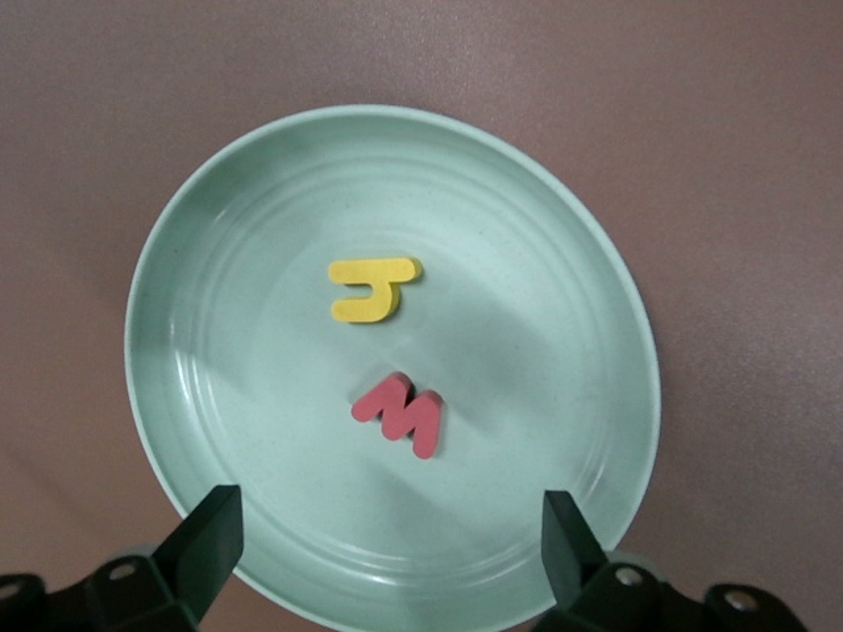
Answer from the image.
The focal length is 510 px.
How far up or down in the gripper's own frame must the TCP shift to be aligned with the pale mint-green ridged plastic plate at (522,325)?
Up by 5.9 centimeters.
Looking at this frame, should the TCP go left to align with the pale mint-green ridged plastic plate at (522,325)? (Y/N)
N.
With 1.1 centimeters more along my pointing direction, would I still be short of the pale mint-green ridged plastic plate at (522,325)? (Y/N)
Y.
